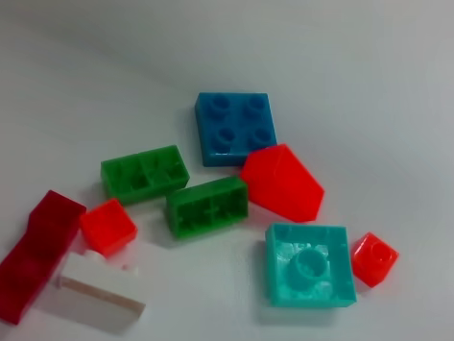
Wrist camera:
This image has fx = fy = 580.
Tell me how wide the blue block seen at column 235, row 128 is.
3.3cm

Need the closer of the dark red block seen at column 30, row 255 and the blue block seen at column 235, row 128 to the camera.
the dark red block

